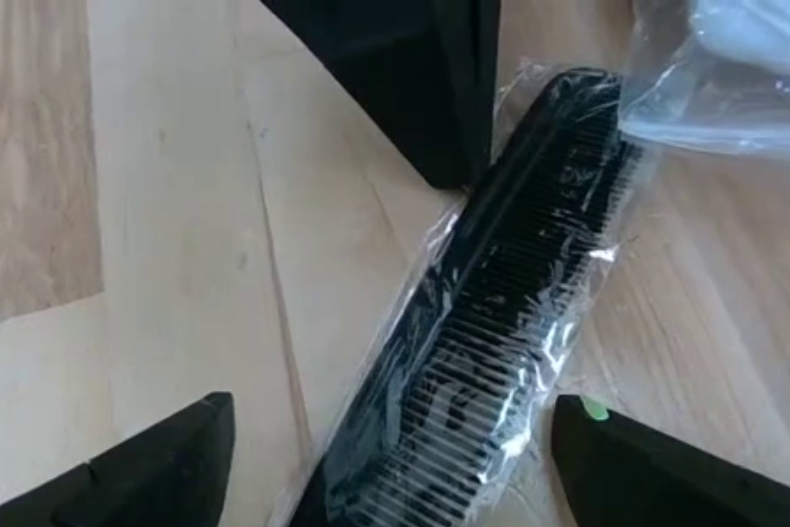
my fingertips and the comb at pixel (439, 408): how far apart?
1.0 centimetres
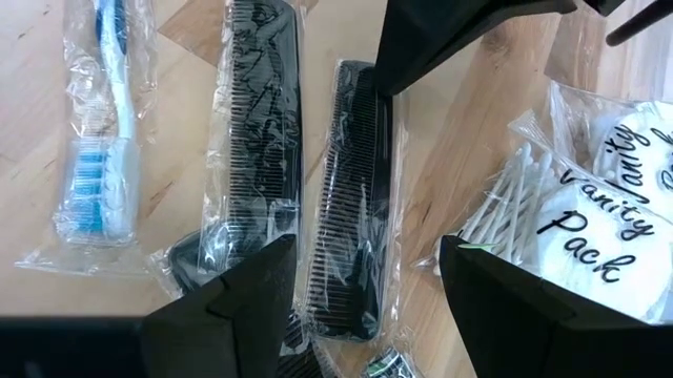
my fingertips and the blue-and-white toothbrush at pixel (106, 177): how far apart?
9.5 centimetres
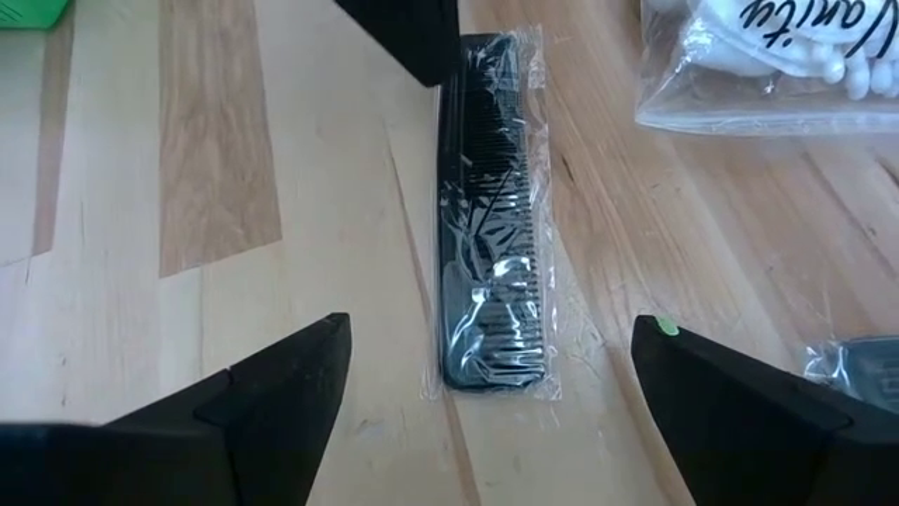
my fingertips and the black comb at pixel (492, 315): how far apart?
2.3 centimetres
